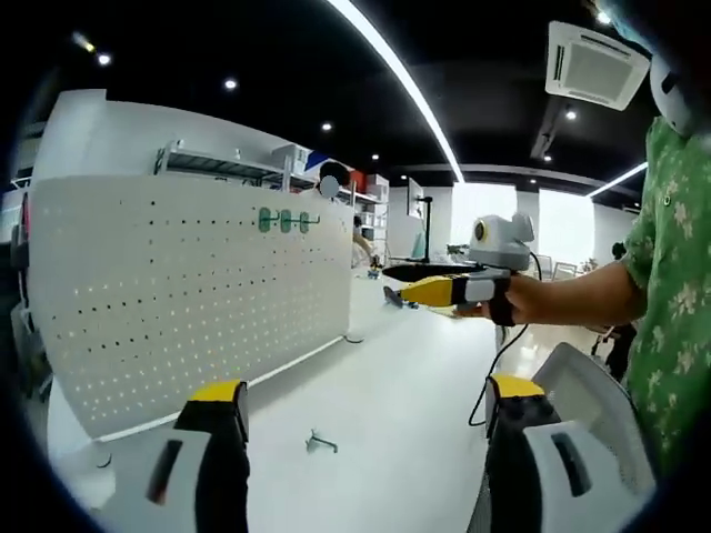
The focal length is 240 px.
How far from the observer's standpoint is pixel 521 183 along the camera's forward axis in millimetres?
4490

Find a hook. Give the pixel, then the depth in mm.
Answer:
(310, 446), 262 mm

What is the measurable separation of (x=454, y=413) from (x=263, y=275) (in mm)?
425

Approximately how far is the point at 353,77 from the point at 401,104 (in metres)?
0.894

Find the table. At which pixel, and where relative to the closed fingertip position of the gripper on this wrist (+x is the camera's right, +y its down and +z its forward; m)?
(378, 411), offset (0.029, 0.188, 0.230)

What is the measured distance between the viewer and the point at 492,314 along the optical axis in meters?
0.279

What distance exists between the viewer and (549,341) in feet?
7.194

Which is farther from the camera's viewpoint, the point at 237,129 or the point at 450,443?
the point at 237,129

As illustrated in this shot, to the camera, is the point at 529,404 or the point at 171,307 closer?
the point at 529,404

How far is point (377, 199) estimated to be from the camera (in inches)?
184.03

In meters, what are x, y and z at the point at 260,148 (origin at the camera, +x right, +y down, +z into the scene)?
(-1.434, -1.746, 2.733)

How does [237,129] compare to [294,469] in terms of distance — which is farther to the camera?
[237,129]

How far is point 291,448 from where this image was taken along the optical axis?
0.253 m

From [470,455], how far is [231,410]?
337 millimetres

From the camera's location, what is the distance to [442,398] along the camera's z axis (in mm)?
388

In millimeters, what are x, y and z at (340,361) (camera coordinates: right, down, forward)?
(-53, 209, 526)

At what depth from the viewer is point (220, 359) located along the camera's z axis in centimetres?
32.8

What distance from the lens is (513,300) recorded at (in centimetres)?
24.1

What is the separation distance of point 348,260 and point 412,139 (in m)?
4.075
